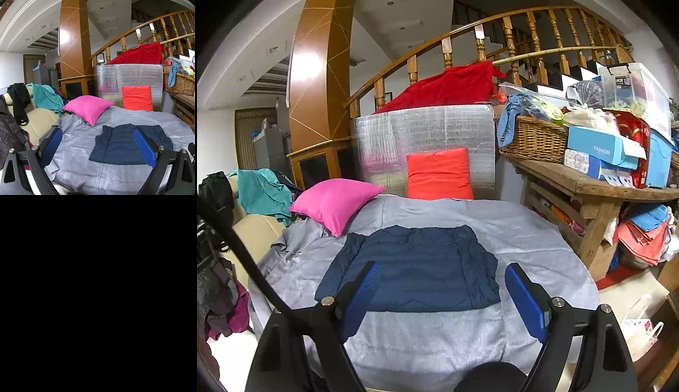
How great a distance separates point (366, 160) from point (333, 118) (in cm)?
40.2

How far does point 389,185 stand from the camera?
4.319ft

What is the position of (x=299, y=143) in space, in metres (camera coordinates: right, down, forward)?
(-0.997, -0.485, 0.951)

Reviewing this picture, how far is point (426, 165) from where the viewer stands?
116.1 cm

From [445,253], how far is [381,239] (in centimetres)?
21.0

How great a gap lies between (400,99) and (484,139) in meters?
0.63

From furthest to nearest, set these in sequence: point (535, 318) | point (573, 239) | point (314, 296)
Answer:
point (573, 239) → point (314, 296) → point (535, 318)

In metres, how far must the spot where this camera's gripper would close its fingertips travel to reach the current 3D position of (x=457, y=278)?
0.34

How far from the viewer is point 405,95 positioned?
105.2cm

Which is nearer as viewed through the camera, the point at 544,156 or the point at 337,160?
the point at 544,156

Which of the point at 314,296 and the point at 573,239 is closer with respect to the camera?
the point at 314,296

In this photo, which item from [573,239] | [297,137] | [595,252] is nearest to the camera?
[595,252]

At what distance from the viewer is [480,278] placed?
435mm

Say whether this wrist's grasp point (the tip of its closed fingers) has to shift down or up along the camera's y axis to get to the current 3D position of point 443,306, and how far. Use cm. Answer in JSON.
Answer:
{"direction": "down", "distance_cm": 18.5}

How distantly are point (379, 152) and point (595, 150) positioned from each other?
49.88 inches

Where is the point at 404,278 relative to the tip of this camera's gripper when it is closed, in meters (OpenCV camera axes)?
(-0.092, 0.129, 0.306)

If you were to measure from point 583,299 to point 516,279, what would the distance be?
48.3 cm

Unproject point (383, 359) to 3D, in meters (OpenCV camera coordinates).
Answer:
(-0.123, 0.310, 0.283)

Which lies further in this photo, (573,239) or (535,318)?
(573,239)

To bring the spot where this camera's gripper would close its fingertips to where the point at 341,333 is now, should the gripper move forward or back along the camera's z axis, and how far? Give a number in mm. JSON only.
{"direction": "back", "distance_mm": 69}

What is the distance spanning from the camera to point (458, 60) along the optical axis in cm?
288.3

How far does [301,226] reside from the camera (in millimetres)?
731

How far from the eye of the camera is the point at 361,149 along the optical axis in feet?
3.90

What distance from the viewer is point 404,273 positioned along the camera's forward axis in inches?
17.62

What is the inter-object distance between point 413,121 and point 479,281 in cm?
107.1

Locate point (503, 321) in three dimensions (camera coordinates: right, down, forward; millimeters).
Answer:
(140, 246, 348)

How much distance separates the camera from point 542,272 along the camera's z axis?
1.538ft
